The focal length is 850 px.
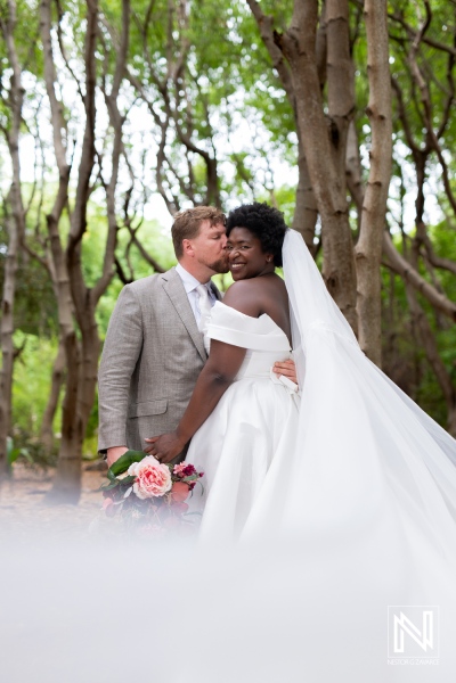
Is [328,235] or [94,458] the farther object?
[94,458]

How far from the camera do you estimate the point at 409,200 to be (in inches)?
623

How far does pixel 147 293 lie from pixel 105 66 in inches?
230

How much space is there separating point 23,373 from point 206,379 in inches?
705

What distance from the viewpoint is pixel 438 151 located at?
27.9ft

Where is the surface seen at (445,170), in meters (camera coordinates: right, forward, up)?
(2.31, 9.06, 1.82)

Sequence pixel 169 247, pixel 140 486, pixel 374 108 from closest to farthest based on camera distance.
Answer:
pixel 140 486, pixel 374 108, pixel 169 247

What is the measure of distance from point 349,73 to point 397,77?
7.82m

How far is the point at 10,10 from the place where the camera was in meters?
9.18

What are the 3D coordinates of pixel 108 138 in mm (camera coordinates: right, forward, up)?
(-1859, 13297, 3175)

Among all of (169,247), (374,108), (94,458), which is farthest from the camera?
(169,247)

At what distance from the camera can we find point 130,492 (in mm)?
3443

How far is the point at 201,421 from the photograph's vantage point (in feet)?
12.0

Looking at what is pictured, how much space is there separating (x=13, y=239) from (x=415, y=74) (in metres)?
5.35

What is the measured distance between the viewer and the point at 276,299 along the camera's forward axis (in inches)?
148

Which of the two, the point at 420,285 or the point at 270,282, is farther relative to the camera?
the point at 420,285

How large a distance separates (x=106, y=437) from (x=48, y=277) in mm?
12693

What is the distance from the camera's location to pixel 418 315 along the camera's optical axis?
1266 centimetres

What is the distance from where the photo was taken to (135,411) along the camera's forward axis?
390 cm

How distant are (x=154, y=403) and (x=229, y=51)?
28.9ft

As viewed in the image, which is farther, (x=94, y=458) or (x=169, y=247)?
(x=169, y=247)

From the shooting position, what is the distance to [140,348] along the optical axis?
388cm

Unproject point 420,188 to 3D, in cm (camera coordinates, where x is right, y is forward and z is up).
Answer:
(219, 970, 174)
